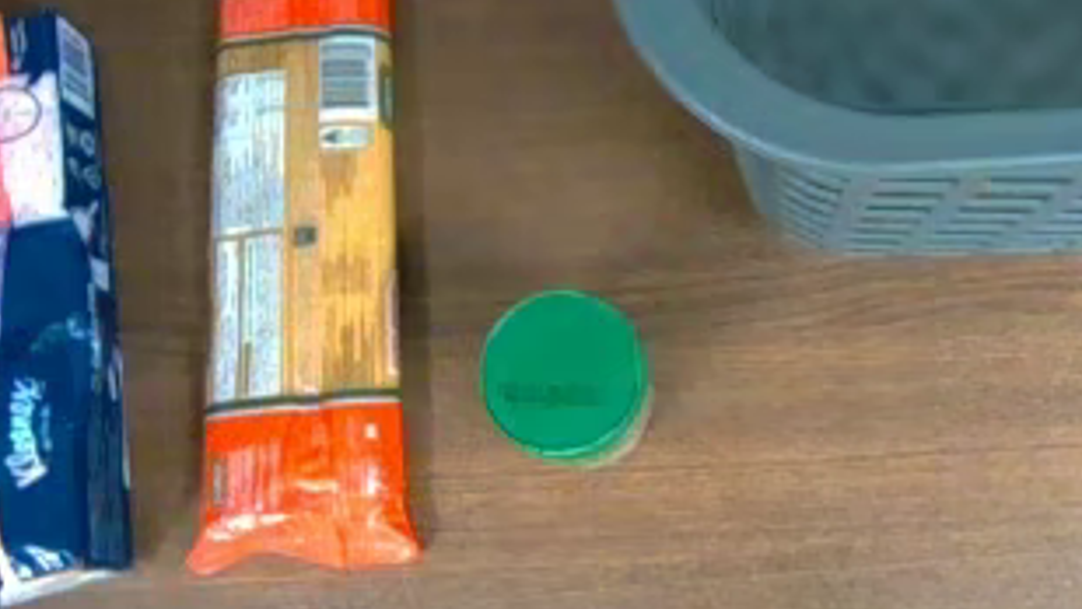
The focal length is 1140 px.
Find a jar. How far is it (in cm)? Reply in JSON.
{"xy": [562, 379], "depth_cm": 44.9}
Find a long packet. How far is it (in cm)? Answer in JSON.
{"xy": [309, 260], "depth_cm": 52.1}
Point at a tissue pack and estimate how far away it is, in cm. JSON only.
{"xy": [12, 292], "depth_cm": 49.3}
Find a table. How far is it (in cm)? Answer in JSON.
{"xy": [992, 558], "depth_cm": 50.6}
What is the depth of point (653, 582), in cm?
50.3
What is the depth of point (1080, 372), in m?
0.532
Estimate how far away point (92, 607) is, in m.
0.076
